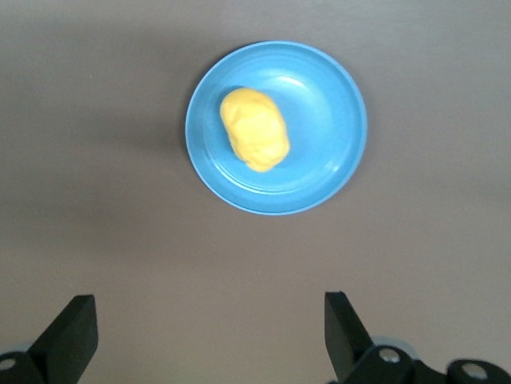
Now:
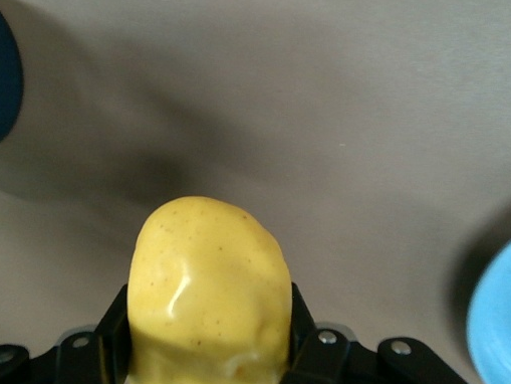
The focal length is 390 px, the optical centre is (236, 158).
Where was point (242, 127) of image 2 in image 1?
[30, 82]
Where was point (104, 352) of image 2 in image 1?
on the gripper
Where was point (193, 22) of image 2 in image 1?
out of view
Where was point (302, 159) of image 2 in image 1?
[72, 91]
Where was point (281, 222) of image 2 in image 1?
[77, 136]
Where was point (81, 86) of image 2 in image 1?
out of view
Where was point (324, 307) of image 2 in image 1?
[124, 184]
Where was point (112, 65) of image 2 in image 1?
out of view
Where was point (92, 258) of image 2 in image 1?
out of view
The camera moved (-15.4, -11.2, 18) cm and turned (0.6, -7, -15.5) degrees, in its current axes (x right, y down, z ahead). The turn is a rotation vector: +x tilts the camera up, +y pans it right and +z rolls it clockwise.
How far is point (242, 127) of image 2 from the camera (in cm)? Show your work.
Same point in image 1: (30, 82)
Lens distortion: small
With the camera's turn undone = (30, 82) rotated by (-0.6, 7, 15.5) degrees = (113, 47)
Shift in x = 113 − 242 = -129 px
Pixels from centre = 113 − 236 = -123 px
Depth = (focal length × move right − pixels from centre × move ahead) / shift = (390 × (-15.4) − (-123) × 18) / (-129) = (-6006 − (-2214)) / (-129) = -3792 / (-129) = 29.4 cm
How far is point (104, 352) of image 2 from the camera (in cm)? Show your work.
Same point in image 1: it moves with the camera, so can't triangulate
Depth ≈ 11.7 cm
